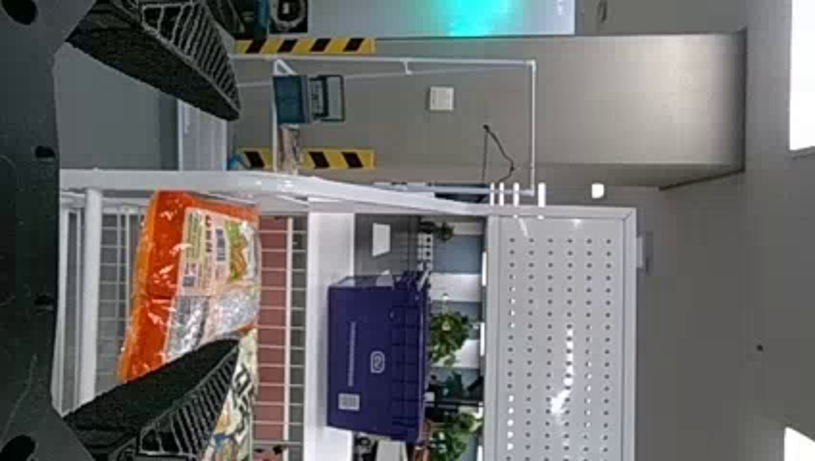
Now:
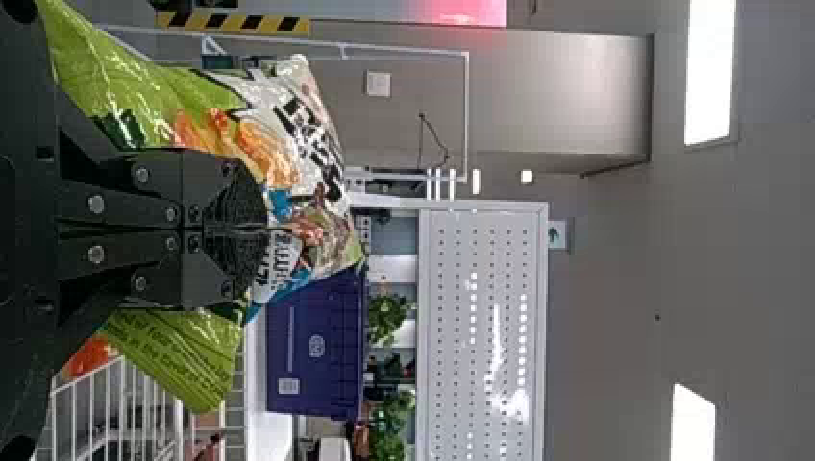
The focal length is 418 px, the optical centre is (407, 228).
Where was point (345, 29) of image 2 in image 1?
[408, 46]
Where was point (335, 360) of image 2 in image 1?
[396, 377]
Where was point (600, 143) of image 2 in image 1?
[684, 152]
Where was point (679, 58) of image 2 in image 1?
[780, 54]
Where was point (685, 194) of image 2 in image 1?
[791, 207]
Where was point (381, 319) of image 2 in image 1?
[443, 338]
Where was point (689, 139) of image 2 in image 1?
[794, 144]
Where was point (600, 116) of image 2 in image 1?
[683, 123]
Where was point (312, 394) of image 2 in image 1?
[373, 412]
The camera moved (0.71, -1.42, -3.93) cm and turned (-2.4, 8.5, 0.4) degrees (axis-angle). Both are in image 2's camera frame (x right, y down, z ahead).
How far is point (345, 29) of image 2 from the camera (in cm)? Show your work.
In image 1: (408, 46)
Lens distortion: small
Without the rotation = (408, 46) rotated by (2.4, -8.5, -0.4) degrees = (344, 23)
Shift in y = 23 - 29 = -6 px, too small to triangulate
Depth ≈ 223.1 cm
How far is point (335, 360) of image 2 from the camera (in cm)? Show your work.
In image 1: (396, 377)
Lens distortion: small
Without the rotation = (396, 377) rotated by (2.4, -8.5, -0.4) degrees = (335, 360)
Shift in x = 335 - 335 = 0 px, too small to triangulate
Depth ≈ 142.5 cm
